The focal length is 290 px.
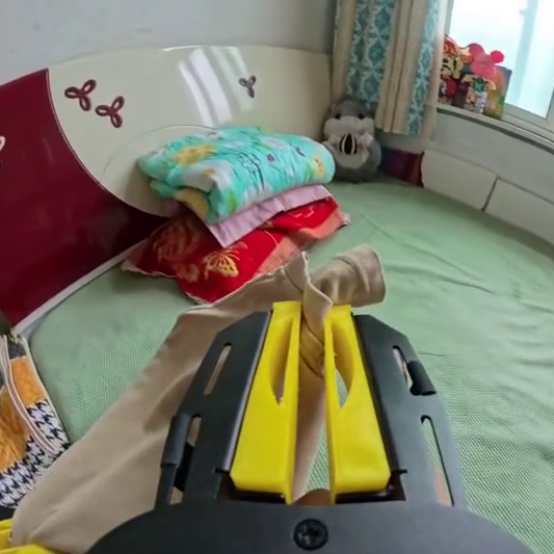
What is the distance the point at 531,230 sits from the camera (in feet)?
3.586

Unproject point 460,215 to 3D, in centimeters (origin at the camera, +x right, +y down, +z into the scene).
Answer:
(85.0, -31.3, 117.9)

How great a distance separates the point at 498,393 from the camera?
0.486 m

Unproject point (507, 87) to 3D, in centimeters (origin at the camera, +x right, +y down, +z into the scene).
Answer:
(111.8, -103.2, 101.6)

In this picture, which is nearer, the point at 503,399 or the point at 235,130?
the point at 503,399

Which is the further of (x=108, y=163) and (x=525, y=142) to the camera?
(x=525, y=142)

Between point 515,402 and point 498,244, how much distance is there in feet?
2.640

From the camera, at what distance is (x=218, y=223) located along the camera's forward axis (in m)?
0.772

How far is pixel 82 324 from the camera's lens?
26.83 inches

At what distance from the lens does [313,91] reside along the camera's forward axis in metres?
1.311

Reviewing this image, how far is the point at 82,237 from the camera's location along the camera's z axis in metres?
0.744

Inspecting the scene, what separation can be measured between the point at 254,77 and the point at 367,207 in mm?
721

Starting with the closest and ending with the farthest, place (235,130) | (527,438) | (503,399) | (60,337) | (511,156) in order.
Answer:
1. (527,438)
2. (503,399)
3. (60,337)
4. (235,130)
5. (511,156)

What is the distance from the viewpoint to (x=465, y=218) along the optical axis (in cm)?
116.3

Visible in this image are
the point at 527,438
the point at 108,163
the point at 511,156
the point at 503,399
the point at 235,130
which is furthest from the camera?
the point at 511,156

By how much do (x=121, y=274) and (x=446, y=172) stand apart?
1505mm

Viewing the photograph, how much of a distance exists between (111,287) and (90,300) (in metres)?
0.073

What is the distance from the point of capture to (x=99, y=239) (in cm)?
78.6

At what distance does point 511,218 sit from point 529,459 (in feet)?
4.081

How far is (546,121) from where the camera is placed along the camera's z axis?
37.77 inches

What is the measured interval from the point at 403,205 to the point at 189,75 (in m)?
1.012

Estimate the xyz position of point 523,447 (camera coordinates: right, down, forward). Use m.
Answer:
(0.491, 0.336, 0.377)

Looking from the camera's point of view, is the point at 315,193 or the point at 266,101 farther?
the point at 266,101
